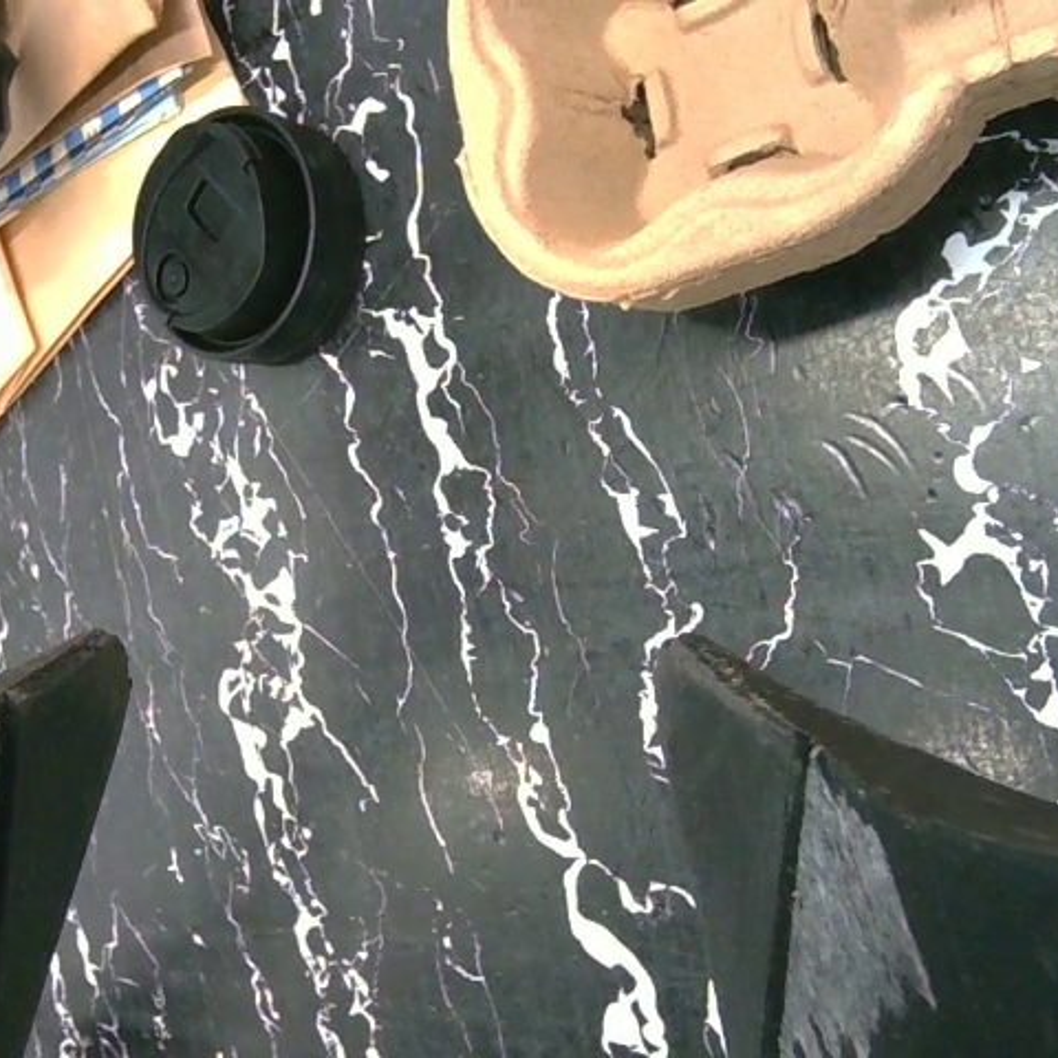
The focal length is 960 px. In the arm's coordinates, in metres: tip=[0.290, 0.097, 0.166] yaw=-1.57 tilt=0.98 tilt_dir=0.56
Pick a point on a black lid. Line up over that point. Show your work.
Black lid: at (247, 219)
Spot straight below the gripper: (734, 563)
Gap right in the image ≈ -0.151 m
Gap up in the image ≈ 0.109 m
Image right, in the arm's axes = (cos(yaw), sin(yaw)) = (cos(-1.57), sin(-1.57)) = (0.001, -1.000)
Image up, in the arm's axes = (-sin(yaw), cos(yaw)) = (1.000, 0.001)
Move = gap right × image right + gap up × image up = -0.151 × (0.001, -1.000) + 0.109 × (1.000, 0.001) = (0.109, 0.151) m
Goal = tip + move = (0.290, 0.097) + (0.109, 0.151) = (0.399, 0.248) m
Distance to move = √(0.109² + 0.151²) = 0.186 m
Already lined up (within 0.02 m)? 0.186 ≥ 0.02, so no
